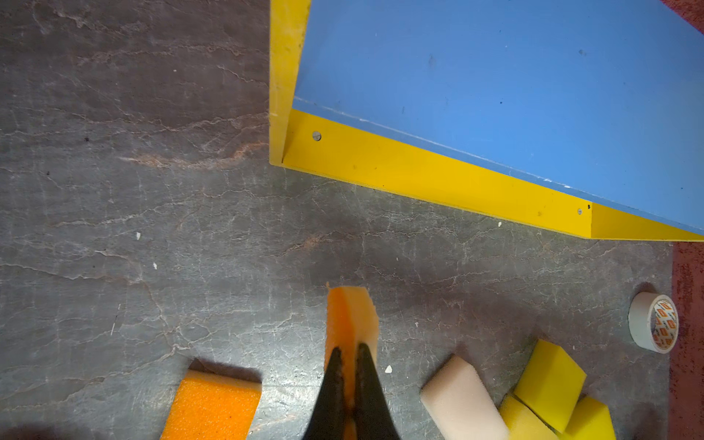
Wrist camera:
### Given point (x=583, y=415) and point (x=132, y=119), return the one closer to the camera.
point (x=132, y=119)

### Given point (x=574, y=409) and the grey floor seen at (x=133, y=171), return the one closer to the camera.
the grey floor seen at (x=133, y=171)

### Given the yellow blocks seen at (x=548, y=380) and point (x=144, y=125), return the one closer to the camera.
point (x=144, y=125)

### Point (x=83, y=346): less than 0.48 m from camera? Answer yes or no.
yes

### How far is point (x=79, y=369) from where the picture was taken in meters?
0.207 m

### Distance of the grey floor seen at (x=133, y=171) relative to the yellow blocks seen at (x=548, y=380) in meters?
0.533 m

### What's the depth to point (x=92, y=47) in meters?
0.220 m

### Measure how far point (x=92, y=47) and point (x=574, y=409) are from each other. Measure in meters.
0.722 m

